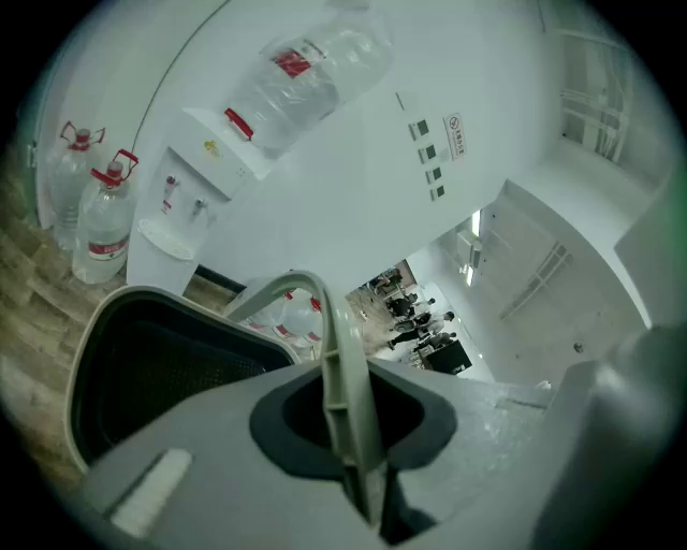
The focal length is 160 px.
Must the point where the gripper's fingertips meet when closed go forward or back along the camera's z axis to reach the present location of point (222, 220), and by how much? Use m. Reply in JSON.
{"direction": "forward", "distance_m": 0.304}

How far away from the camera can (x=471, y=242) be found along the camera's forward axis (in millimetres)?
2876

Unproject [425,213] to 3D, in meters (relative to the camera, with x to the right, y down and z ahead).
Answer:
(0.508, -0.399, 0.926)

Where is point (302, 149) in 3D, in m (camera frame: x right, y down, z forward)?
(-0.173, -0.508, 0.543)

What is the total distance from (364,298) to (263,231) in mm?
2960

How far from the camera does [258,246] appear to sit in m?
0.82

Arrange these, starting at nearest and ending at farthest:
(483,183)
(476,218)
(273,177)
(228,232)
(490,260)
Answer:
(273,177) → (228,232) → (483,183) → (476,218) → (490,260)

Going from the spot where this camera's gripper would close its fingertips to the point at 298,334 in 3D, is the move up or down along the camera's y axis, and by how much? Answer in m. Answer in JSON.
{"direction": "down", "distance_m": 0.327}

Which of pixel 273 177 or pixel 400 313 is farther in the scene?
pixel 400 313

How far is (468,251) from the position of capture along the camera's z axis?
310.5cm

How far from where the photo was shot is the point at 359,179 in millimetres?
697

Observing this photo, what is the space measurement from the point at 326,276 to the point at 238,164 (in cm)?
88.3

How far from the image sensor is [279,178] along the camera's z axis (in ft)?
1.99

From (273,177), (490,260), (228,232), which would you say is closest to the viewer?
(273,177)

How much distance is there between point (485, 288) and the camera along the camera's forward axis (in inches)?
154.88

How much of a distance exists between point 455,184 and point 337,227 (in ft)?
2.56

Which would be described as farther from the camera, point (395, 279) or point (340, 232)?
point (395, 279)

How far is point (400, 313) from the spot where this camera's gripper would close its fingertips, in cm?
488.2

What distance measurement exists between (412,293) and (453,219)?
4003 mm

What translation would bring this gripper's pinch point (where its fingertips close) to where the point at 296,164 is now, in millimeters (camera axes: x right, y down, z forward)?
(-209, -516, 472)

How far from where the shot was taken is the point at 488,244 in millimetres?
2993

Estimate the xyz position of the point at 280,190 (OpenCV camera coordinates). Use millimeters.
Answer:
(-287, -381, 644)

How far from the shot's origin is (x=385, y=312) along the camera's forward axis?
13.978 ft

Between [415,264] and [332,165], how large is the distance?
429.1 cm

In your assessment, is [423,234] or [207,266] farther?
[423,234]

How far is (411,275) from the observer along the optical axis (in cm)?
460.5

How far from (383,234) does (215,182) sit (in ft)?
2.89
